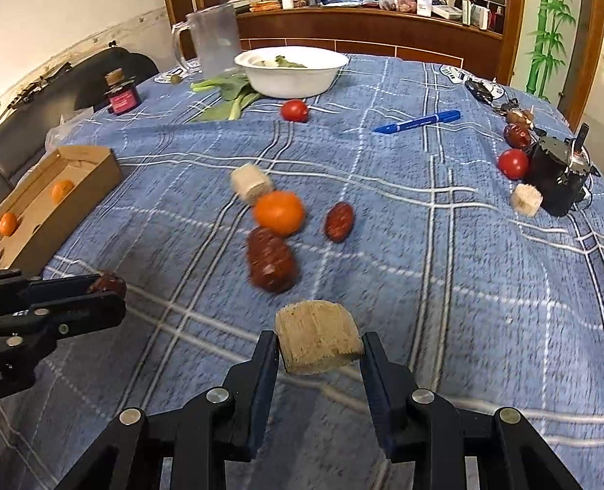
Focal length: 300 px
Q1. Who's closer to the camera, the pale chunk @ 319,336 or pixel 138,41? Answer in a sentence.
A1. The pale chunk @ 319,336 is the nearer one.

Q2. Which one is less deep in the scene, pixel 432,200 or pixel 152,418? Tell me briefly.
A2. pixel 152,418

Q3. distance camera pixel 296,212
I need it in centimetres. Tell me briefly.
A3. Approximately 19.1 centimeters.

